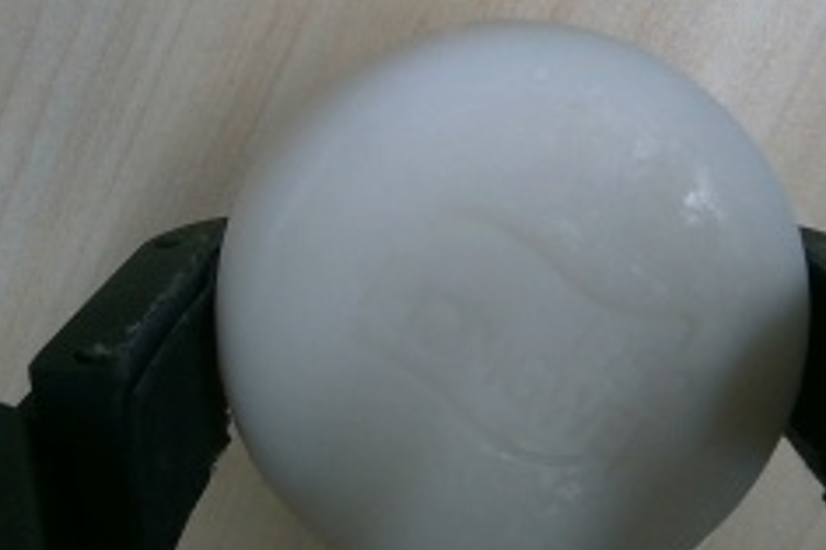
Width-wise, the white oval soap bar seen at [512, 317] comes in at 60 mm.
